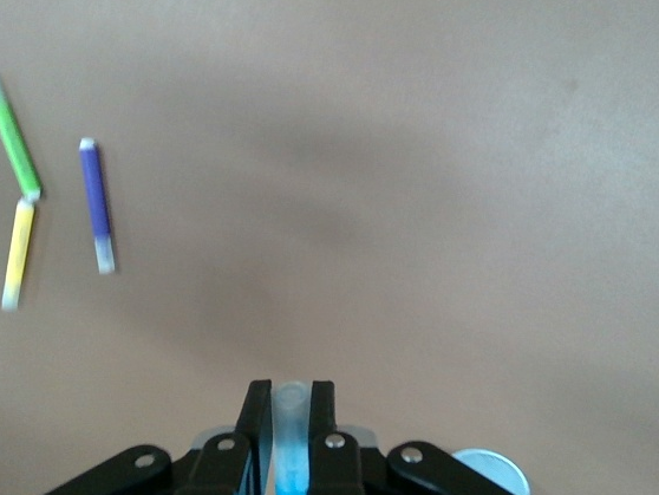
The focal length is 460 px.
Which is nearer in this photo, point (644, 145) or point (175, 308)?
point (644, 145)

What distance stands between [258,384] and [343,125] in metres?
0.278

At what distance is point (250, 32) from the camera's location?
38.7 cm

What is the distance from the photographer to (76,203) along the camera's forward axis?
18.53 inches

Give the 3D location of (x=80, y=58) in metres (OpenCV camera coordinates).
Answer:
(-0.241, -0.183, 0.431)

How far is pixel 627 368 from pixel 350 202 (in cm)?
26.7

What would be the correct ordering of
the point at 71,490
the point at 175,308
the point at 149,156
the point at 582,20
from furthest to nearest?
the point at 175,308 → the point at 149,156 → the point at 582,20 → the point at 71,490

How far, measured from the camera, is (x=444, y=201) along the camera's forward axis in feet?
1.254

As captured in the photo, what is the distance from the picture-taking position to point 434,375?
1.380ft

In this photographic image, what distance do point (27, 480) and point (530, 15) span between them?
0.768 m

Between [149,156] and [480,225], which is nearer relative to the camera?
[480,225]

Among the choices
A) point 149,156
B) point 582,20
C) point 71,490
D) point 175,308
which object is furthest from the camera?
point 175,308

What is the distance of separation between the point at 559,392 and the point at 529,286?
9.9 cm

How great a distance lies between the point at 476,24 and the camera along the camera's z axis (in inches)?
13.60

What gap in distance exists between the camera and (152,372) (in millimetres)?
499

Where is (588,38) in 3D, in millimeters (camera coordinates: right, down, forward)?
(189, -152, 331)

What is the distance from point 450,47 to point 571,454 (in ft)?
1.191

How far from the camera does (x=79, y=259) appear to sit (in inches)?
19.15

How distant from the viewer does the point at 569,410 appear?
0.398 metres

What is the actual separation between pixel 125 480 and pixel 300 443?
0.060 meters

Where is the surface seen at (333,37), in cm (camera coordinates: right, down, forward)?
(0.3, -17.3, 37.2)

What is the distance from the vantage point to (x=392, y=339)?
16.63 inches
